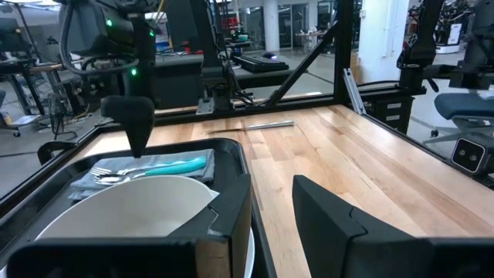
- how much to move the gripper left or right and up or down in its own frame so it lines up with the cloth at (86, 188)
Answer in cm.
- The gripper should go 29.1cm left and 16.5cm down.
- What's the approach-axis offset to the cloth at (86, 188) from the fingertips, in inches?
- Roughly 10.9in ahead of the tips.
